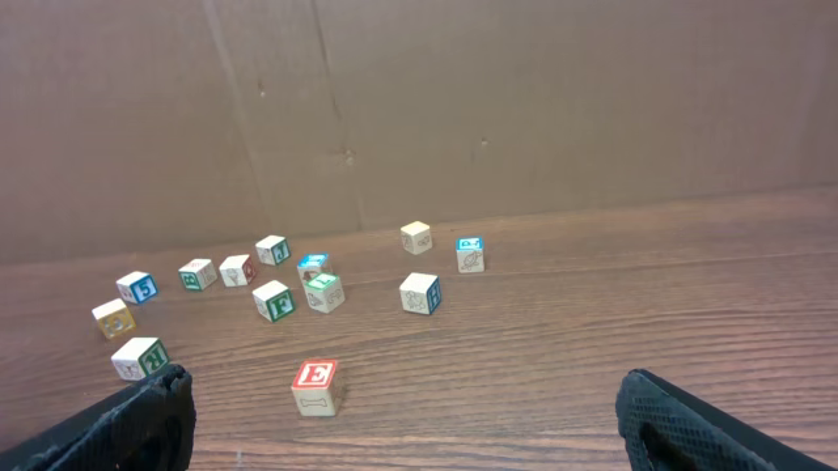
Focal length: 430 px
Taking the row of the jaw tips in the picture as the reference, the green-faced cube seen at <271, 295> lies above it.
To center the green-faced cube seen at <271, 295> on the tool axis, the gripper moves 15.7 centimetres to the left and 17.8 centimetres down.
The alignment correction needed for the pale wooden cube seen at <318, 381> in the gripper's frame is 7.6 centimetres to the left and 16.9 centimetres down.
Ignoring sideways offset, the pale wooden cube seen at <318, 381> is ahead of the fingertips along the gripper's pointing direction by 17.9 centimetres.
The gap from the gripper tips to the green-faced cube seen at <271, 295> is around 39.4 centimetres.
